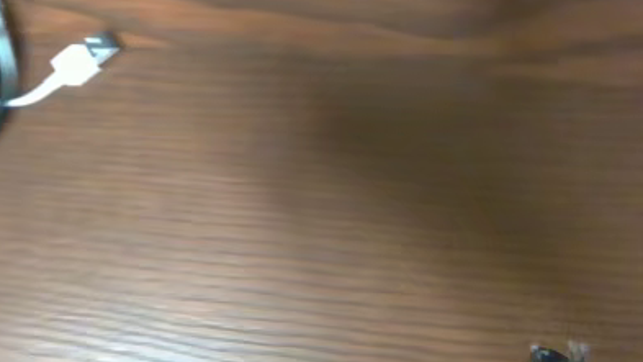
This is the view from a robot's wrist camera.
**Question:** So how far away from us is pixel (259, 118) in this picture? Measure in inches. Return JSON.
**Answer:** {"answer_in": 9.1}

**Question:** So how far away from us is pixel (113, 2) in this picture? Measure in inches. Return JSON.
**Answer:** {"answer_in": 9.2}

**Question:** So how far away from us is pixel (411, 334) in this picture? Measure in inches. Return JSON.
**Answer:** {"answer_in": 8.8}

**Question:** So how far away from us is pixel (25, 230) in this picture? Measure in inches. Return JSON.
**Answer:** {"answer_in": 8.5}

**Question:** So how far away from us is pixel (372, 297) in this picture? Measure in inches. Return JSON.
**Answer:** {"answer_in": 8.8}

